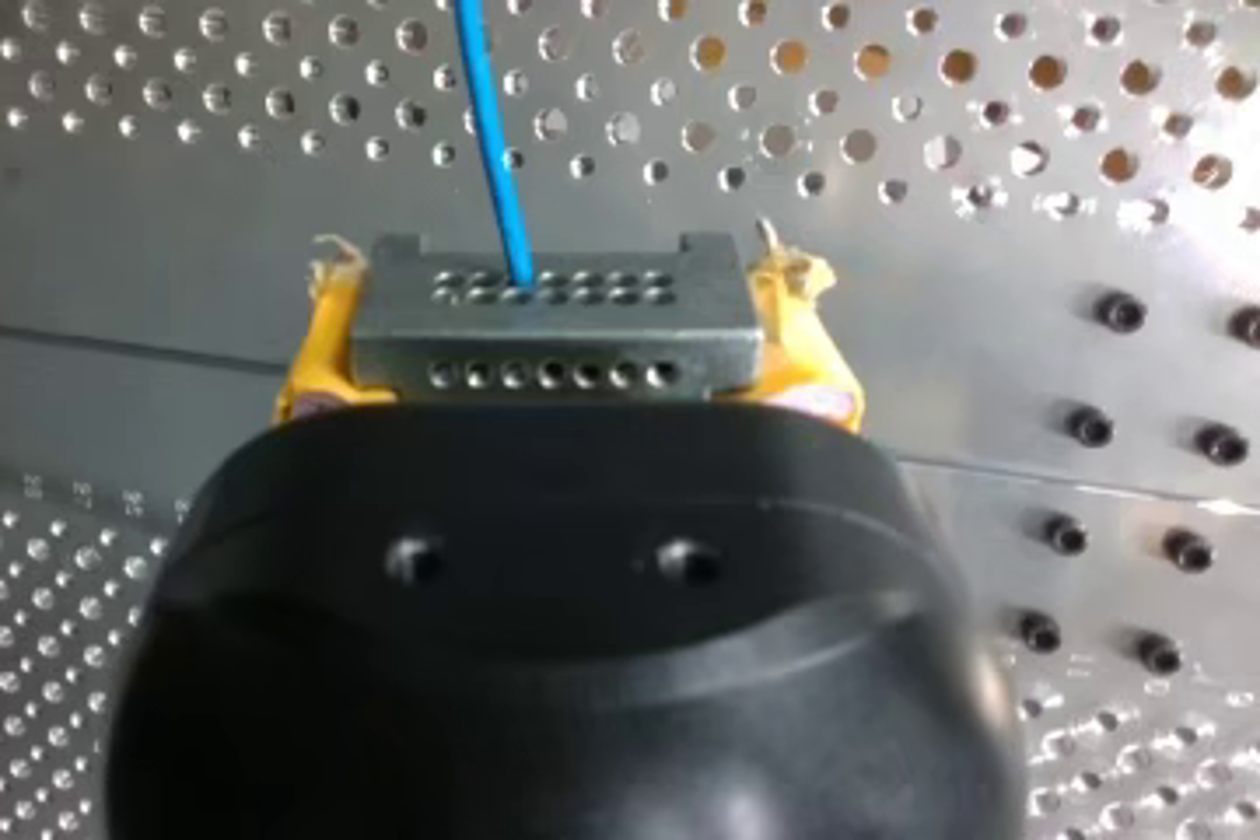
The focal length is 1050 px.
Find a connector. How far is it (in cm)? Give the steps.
Position in the image: (547, 306)
Edge pixels: (355, 316), (754, 316)
Span in pixels = 754 - 355 = 399 px
Real span ~ 4.7 cm
Distance from the camera = focal length * real span / span in pixels = 1050 * 4.7 / 399 = 12.4 cm
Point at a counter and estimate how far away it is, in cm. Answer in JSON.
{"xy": [915, 211], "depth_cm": 26.8}
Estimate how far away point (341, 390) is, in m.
0.124
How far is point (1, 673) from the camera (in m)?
0.407
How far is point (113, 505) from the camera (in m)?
0.366
